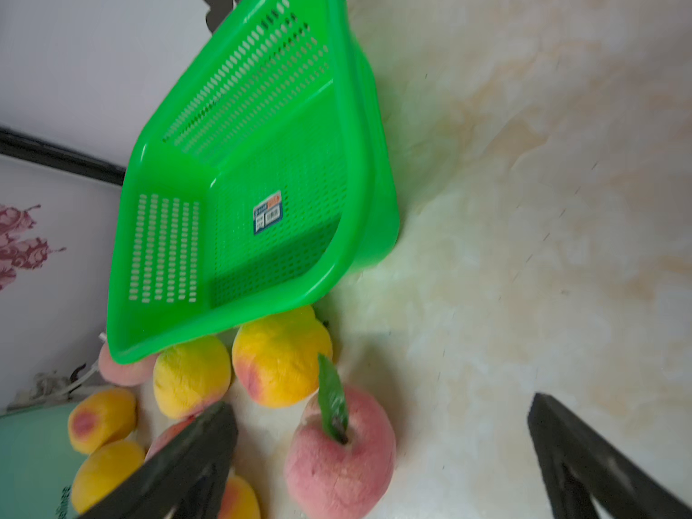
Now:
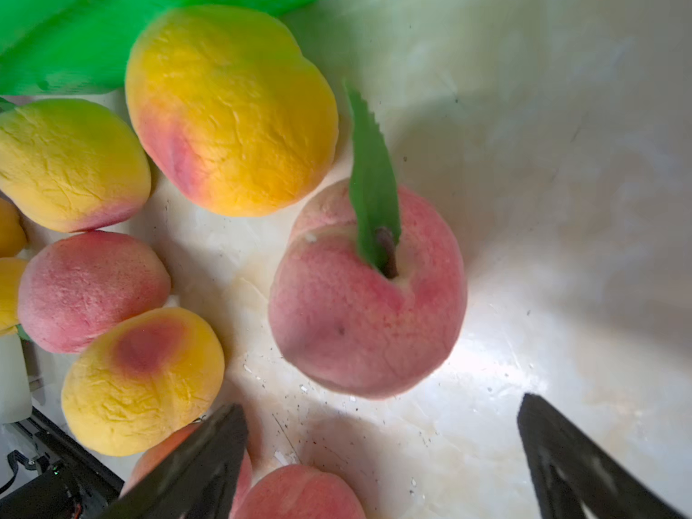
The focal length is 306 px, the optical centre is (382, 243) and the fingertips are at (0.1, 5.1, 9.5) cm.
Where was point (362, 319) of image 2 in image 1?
[323, 466]
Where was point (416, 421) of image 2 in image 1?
out of view
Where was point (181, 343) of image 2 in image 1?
[234, 504]
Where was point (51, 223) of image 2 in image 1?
[172, 414]
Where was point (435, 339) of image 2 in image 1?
[363, 480]
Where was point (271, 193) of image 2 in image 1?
[293, 394]
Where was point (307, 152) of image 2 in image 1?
[311, 371]
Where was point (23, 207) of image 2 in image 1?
[162, 404]
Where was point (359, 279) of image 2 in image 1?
[323, 444]
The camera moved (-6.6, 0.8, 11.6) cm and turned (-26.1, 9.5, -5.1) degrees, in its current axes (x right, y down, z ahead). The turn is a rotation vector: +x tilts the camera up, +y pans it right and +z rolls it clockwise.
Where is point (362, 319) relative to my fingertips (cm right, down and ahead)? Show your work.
In image 1: (323, 466)
Lens distortion: small
Without the rotation = (323, 466) rotated by (26.1, -9.5, 5.1) degrees = (272, 295)
Shift in x = 272 - 362 = -90 px
Pixels from centre = 272 - 382 = -110 px
Depth = (focal length * move right - pixels from centre * move ahead) / shift = (306 * (-6.6) - (-110) * 11.6) / (-90) = (-2019.6 - (-1276)) / (-90) = -743.6 / (-90) = 8.3 cm
Right of the camera = (x - centre x) * depth / focal length = (362 - 382) * 8.3 / 306 = -0.5 cm
Down from the camera = (y - centre y) * depth / focal length = (319 - 243) * 8.3 / 306 = 2.1 cm
From the fingertips = (right, down, depth) - fingertips = (-0.5, 2.1, 8.3) - (0.1, 5.1, 9.5) = (-0.6, -3.0, -1.2) cm
Is that point where the fingertips would close? no
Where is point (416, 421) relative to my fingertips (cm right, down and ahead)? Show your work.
In image 1: out of view, so can't triangulate
Estimated depth ~ 16.4 cm
Right of the camera ~ 1.9 cm
Down from the camera ~ 8.9 cm
From the fingertips = (right, down, depth) - fingertips = (1.9, 8.9, 16.4) - (0.1, 5.1, 9.5) = (1.8, 3.8, 6.9) cm
Is that point where the fingertips would close? no
